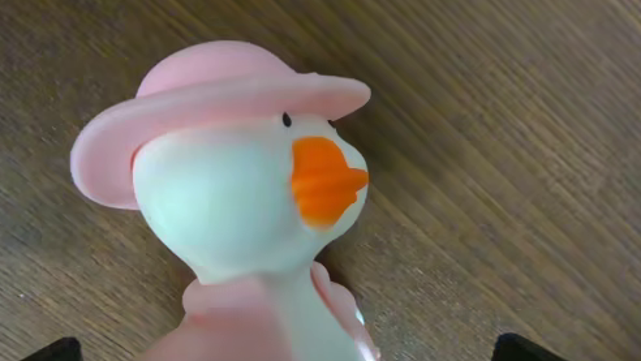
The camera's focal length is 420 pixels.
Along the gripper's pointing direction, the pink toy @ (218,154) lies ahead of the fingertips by 0.008 m.
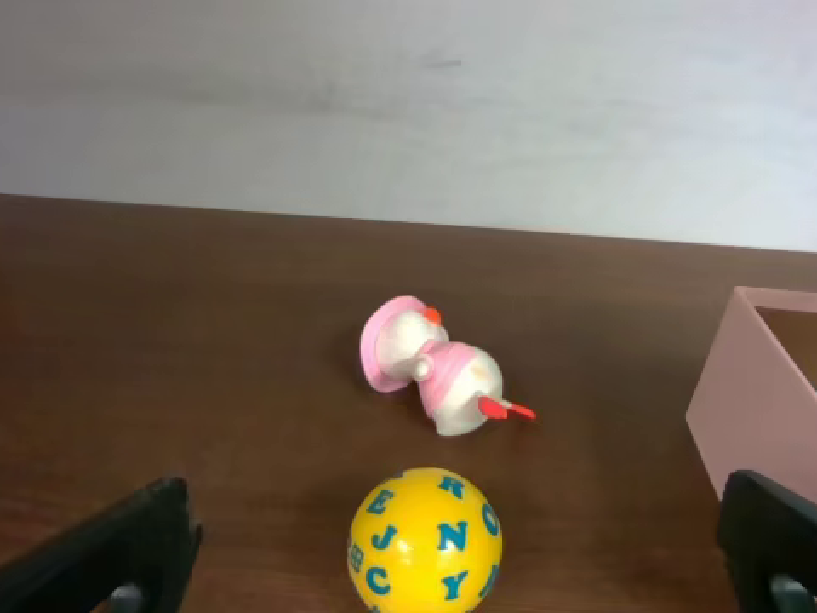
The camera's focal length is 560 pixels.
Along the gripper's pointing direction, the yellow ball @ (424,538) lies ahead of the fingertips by 0.088 m.
